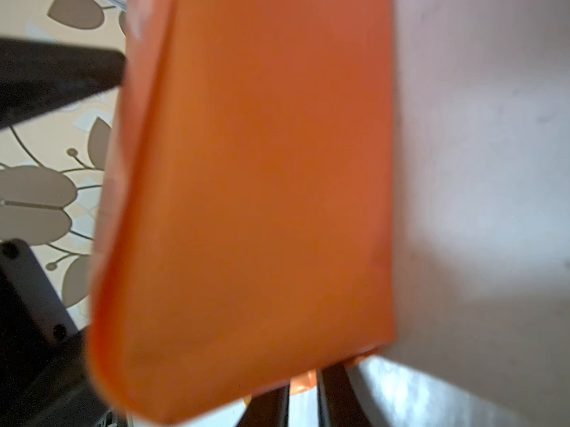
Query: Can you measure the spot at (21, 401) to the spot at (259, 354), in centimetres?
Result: Roughly 9.9cm.
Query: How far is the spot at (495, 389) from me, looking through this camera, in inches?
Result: Roughly 2.2in.
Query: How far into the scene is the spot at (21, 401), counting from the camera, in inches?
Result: Roughly 3.9in.
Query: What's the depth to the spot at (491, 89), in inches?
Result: Roughly 2.3in.
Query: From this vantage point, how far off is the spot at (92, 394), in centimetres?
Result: Roughly 9.9cm.
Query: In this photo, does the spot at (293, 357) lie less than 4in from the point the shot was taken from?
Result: Yep.
